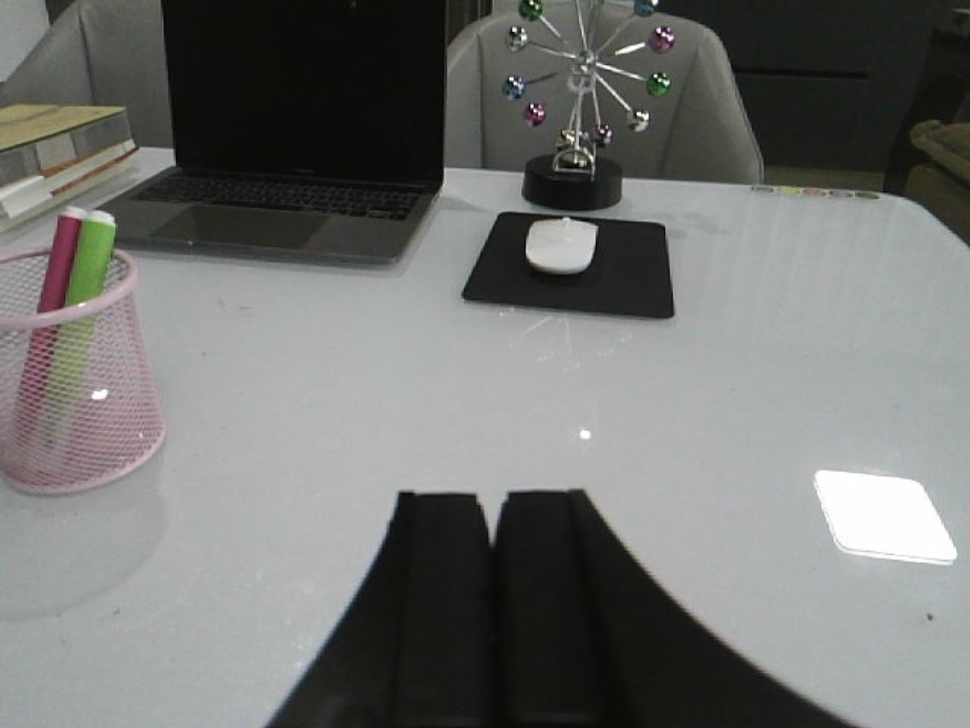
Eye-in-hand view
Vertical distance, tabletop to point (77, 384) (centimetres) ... 6
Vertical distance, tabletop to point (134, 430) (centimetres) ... 2
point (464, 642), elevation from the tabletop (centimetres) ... 19
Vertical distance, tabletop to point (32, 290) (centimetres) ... 8
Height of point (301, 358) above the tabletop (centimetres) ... 0
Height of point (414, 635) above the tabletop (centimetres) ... 19
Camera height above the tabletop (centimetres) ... 26
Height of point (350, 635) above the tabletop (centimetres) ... 19
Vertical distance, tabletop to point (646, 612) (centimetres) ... 19
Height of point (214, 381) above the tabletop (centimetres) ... 0
